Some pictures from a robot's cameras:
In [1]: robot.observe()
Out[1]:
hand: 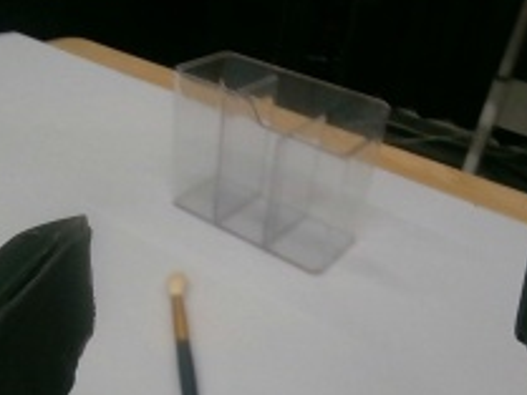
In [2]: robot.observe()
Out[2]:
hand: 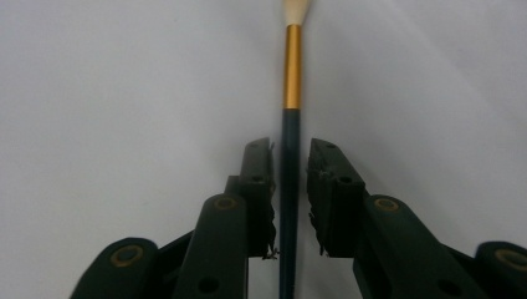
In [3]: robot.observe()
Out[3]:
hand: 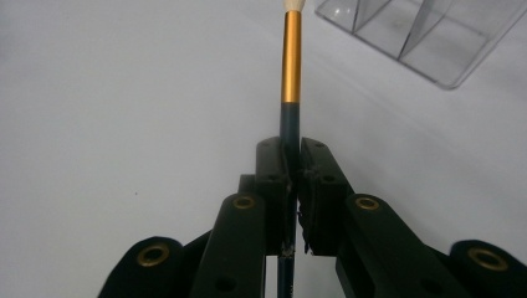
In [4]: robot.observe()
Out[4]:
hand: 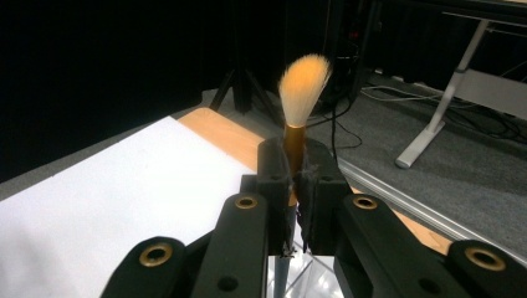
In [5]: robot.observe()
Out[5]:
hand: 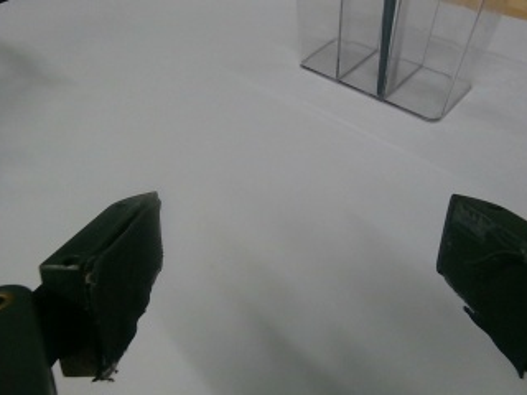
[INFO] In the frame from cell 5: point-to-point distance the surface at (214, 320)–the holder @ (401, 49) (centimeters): 20
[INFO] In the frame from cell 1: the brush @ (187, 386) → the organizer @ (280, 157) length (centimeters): 14
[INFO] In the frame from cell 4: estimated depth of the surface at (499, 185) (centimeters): 125
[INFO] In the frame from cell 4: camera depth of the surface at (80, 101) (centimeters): 99
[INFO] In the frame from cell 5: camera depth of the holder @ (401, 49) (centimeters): 23
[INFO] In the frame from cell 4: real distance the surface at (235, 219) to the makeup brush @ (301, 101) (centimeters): 4
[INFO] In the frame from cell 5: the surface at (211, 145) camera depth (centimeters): 25
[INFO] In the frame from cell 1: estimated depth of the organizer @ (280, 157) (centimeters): 33
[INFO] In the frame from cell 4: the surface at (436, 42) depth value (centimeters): 171
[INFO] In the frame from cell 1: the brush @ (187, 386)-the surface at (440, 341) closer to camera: brush @ (187, 386)
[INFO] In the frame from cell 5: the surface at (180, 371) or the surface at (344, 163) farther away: surface at (344, 163)
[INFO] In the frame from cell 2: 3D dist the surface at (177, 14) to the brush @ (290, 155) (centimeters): 8
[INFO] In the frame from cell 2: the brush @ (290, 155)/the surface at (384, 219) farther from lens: brush @ (290, 155)
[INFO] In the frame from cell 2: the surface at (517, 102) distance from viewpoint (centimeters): 12
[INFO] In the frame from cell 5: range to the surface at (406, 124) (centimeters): 25
